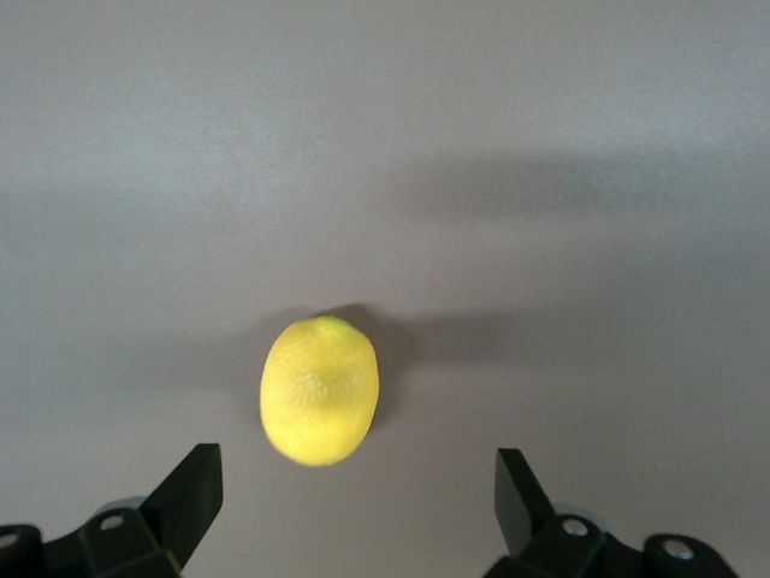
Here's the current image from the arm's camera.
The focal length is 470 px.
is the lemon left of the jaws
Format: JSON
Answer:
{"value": true}
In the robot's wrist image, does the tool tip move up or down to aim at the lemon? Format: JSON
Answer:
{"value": "up"}
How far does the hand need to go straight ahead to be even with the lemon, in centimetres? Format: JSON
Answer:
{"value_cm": 6.3}
